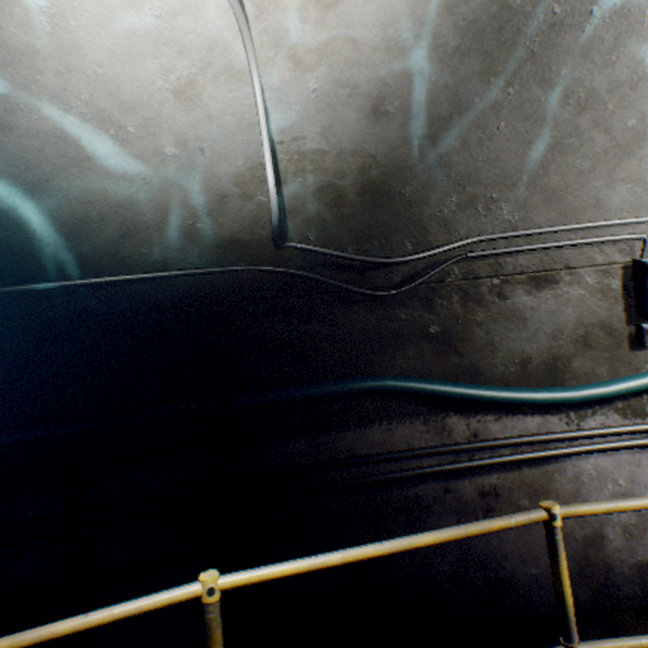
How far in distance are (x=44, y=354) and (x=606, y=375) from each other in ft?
11.8

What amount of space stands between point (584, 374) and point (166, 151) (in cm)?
309

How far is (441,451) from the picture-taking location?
330 centimetres

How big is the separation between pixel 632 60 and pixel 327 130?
5.85ft

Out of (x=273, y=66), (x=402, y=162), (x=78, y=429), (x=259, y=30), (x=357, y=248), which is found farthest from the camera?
(x=357, y=248)

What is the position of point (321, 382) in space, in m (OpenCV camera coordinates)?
(-0.02, 0.36, 3.13)

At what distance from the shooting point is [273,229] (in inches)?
104

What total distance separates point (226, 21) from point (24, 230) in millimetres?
1525

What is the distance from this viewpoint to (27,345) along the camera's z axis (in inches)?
105

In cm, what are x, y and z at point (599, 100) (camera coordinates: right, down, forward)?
(165, -135, 278)

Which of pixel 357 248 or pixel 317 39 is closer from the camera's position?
pixel 317 39

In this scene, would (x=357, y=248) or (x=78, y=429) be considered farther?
(x=357, y=248)

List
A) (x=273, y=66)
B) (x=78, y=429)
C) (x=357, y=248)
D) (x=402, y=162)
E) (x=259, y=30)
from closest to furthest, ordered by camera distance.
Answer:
(x=259, y=30)
(x=273, y=66)
(x=78, y=429)
(x=402, y=162)
(x=357, y=248)

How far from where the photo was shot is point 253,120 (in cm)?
252

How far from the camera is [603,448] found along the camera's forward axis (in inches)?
131

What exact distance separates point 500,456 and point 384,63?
8.32ft

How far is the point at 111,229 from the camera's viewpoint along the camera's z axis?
8.62 feet

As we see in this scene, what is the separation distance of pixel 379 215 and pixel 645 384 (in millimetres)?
2053

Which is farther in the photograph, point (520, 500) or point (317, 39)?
point (520, 500)

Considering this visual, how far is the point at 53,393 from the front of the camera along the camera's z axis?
8.98ft

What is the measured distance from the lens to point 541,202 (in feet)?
10.3

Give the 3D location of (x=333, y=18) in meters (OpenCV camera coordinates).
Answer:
(0.05, -1.52, 2.21)

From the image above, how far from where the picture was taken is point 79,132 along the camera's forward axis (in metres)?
2.30
